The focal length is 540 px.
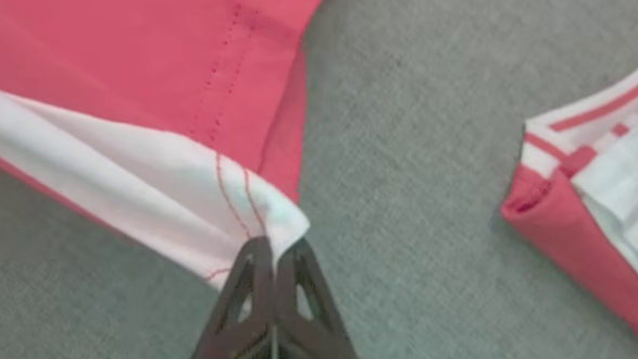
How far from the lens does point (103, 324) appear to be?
15.2cm

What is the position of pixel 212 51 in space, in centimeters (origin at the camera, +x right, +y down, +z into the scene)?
(-3.0, -3.6, 15.1)

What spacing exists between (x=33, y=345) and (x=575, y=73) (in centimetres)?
19.9

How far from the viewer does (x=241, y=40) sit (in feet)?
0.50

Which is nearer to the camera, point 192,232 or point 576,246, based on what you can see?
point 192,232

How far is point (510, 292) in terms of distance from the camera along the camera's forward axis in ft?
0.58

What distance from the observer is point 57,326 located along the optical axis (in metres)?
0.15

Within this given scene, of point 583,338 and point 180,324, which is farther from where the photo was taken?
point 583,338

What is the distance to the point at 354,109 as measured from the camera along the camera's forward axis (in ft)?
0.57

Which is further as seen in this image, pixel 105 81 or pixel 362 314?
pixel 362 314

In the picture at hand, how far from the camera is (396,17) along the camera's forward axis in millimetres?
183

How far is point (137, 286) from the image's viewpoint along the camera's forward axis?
155mm

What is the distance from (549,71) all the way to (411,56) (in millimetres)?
50

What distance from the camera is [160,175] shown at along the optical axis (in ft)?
0.34

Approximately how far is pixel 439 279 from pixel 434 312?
0.035 ft

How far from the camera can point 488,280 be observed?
0.576ft

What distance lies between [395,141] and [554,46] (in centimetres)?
7.0

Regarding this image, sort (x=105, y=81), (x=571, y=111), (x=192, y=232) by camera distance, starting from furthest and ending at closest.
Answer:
1. (x=571, y=111)
2. (x=105, y=81)
3. (x=192, y=232)

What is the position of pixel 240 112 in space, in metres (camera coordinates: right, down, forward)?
(-0.022, -0.018, 0.147)

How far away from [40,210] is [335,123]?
0.308 ft

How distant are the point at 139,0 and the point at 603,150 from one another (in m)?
0.15

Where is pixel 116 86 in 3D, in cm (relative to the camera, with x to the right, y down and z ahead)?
(-5.5, -2.5, 14.2)

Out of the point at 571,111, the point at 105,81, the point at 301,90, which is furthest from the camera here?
the point at 571,111
